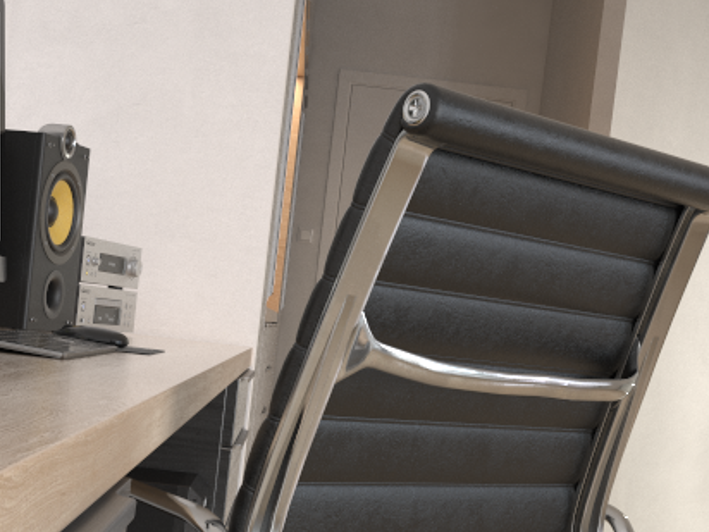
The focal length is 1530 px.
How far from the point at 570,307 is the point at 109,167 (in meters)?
2.10

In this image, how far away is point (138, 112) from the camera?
3.34 meters

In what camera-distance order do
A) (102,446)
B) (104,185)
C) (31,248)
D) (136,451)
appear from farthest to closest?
(104,185)
(31,248)
(136,451)
(102,446)

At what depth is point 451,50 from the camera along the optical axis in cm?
800

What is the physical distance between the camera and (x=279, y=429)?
3.79ft

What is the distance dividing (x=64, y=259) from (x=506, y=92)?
5570 millimetres

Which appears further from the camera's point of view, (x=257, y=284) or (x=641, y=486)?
(x=641, y=486)

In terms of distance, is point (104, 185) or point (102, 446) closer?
point (102, 446)

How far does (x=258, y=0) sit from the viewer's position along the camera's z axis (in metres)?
3.36

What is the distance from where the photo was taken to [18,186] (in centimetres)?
253

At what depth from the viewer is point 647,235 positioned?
55.7 inches

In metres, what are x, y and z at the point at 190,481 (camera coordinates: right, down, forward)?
(-0.28, 0.36, 2.54)

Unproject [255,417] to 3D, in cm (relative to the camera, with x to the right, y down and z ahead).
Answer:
(-28, 43, 430)

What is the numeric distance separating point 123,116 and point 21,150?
824mm

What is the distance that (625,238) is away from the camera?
1394 millimetres

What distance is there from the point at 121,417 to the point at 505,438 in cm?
60

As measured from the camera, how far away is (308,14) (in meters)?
5.52

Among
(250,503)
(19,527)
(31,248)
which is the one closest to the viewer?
(19,527)

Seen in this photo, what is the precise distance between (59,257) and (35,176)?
16 centimetres

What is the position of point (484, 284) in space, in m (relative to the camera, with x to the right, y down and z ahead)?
(0.11, 0.02, 1.28)

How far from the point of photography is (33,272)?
8.28 ft

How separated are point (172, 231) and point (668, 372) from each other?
13.1ft

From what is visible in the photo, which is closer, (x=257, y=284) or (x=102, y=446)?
(x=102, y=446)
